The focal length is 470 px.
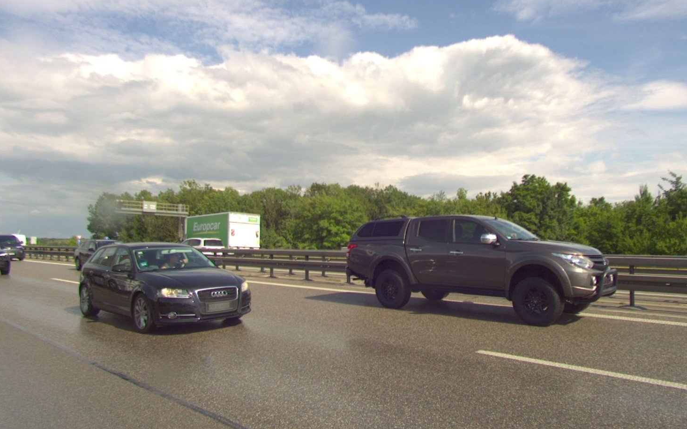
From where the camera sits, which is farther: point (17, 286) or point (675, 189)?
point (675, 189)

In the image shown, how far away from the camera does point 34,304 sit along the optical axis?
11.3m

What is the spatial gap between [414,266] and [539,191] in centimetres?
5739

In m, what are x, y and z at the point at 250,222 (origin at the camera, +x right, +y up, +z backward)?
(-6.17, -0.50, -31.51)

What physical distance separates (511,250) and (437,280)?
1.53m

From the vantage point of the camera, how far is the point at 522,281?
24.6 ft

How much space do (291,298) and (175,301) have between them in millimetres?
4082

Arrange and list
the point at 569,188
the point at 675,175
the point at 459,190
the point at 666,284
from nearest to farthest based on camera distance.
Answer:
1. the point at 666,284
2. the point at 675,175
3. the point at 569,188
4. the point at 459,190

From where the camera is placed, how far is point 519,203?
59.8 meters

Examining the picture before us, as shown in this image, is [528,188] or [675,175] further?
[528,188]

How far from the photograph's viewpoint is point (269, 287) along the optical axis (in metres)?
13.9

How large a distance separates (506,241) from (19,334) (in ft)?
26.2

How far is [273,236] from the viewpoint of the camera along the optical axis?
32718 mm

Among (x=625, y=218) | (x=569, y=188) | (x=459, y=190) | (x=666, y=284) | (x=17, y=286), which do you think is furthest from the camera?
(x=459, y=190)

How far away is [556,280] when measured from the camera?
7.29 m

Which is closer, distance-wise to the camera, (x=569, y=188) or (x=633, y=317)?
(x=633, y=317)

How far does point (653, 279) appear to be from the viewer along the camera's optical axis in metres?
8.65

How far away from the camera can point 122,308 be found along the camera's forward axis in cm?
791

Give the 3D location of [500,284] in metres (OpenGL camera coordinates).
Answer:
(2.68, -1.16, -7.82)

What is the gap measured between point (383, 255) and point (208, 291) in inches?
139

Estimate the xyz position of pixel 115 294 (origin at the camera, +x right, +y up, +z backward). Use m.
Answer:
(-3.78, -1.30, -7.94)

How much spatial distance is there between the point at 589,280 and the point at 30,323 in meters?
9.83

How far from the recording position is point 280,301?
34.9 ft
